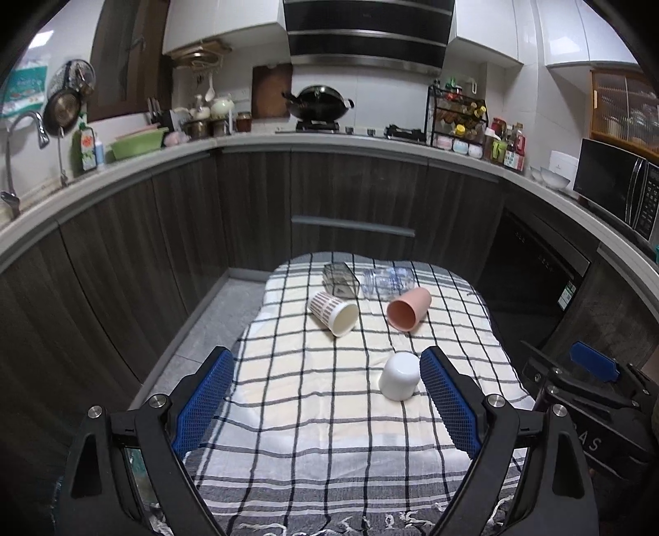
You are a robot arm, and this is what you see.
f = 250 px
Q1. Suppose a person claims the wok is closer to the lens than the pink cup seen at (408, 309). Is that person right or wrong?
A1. wrong

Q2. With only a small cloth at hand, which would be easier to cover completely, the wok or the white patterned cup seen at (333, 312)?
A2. the white patterned cup

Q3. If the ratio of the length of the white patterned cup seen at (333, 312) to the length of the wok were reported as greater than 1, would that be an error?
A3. yes

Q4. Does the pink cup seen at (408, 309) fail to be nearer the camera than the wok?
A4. no

